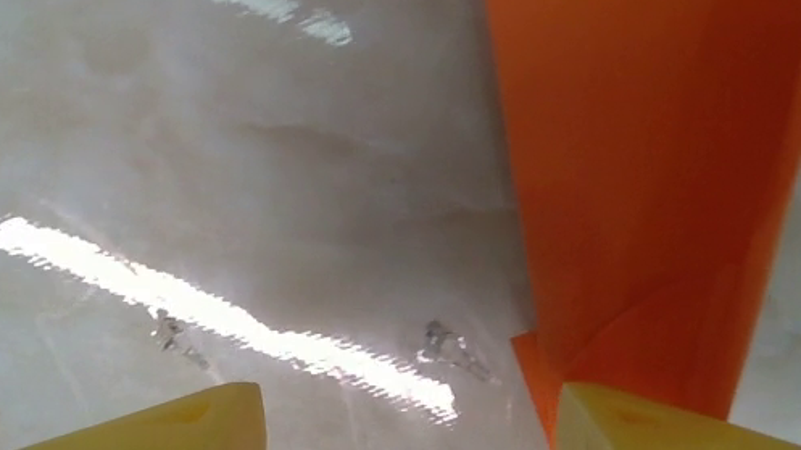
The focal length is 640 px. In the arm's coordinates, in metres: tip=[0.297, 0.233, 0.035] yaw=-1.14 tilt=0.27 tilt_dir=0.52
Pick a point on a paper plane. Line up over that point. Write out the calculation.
Paper plane: at (651, 54)
Going straight down, the gripper lands at: (415, 333)
Error right in the picture ≈ 0.040 m
Error up in the picture ≈ 0.052 m
Picture right, in the arm's axes = (cos(yaw), sin(yaw)) = (cos(-1.14), sin(-1.14)) = (0.418, -0.909)
Picture up, in the arm's axes = (-sin(yaw), cos(yaw)) = (0.909, 0.418)
Move = error right · picture right + error up · picture up = 0.040 · (0.418, -0.909) + 0.052 · (0.909, 0.418) = (0.064, -0.015) m
Target = tip + move = (0.297, 0.233) + (0.064, -0.015) = (0.361, 0.218) m
Distance to move = √(0.064² + (-0.015)²) = 0.066 m
Lined up already (within 0.02 m)? 0.066 ≥ 0.02, so no
